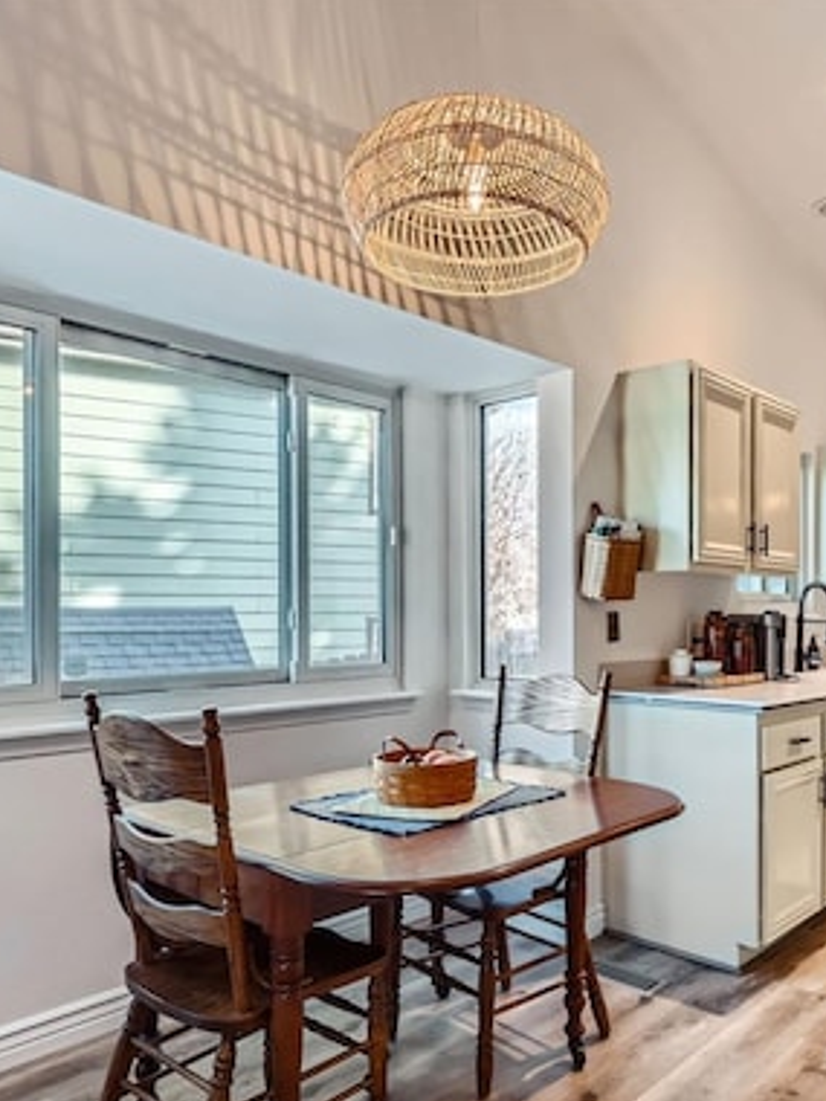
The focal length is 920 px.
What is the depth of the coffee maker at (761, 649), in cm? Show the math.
Edges: (770, 609), (770, 679)
Physical size ≈ 30.5 cm
Size in the image = 679 - 609 = 70 px
Depth = focal length × physical size / size in the image = 920 × 30.5 / 70 = 400.9 cm
